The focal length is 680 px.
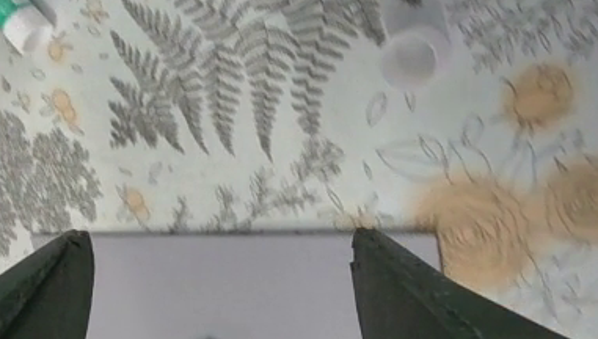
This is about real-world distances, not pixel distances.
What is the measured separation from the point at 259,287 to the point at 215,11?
0.121m

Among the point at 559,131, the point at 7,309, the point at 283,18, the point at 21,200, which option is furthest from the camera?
the point at 21,200

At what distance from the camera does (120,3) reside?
28.7 centimetres

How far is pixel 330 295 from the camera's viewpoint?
28.8cm

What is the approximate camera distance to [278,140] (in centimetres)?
27.6

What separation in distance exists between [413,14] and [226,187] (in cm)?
10.8

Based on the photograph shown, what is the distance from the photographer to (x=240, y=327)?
314 millimetres

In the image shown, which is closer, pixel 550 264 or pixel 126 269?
pixel 550 264

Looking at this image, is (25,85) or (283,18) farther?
(25,85)

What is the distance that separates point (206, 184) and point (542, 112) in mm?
139

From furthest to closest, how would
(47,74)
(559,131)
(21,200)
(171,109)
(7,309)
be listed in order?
(21,200)
(47,74)
(171,109)
(559,131)
(7,309)

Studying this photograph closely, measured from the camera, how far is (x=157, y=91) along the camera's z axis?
0.962 ft

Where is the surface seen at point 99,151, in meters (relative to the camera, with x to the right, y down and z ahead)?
(-0.096, -0.009, 0.317)

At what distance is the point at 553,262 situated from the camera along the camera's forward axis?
24.7 centimetres

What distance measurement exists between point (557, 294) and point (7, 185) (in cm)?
27.1

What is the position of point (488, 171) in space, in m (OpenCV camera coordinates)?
(0.065, 0.001, 0.246)

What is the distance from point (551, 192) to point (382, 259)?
134mm

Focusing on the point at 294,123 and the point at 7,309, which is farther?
the point at 294,123

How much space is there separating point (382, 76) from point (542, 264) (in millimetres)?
87

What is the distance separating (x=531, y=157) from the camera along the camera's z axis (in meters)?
0.238

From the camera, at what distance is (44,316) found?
0.352ft

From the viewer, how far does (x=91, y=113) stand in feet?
1.025

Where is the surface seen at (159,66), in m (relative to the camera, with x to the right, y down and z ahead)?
(-0.061, -0.044, 0.288)
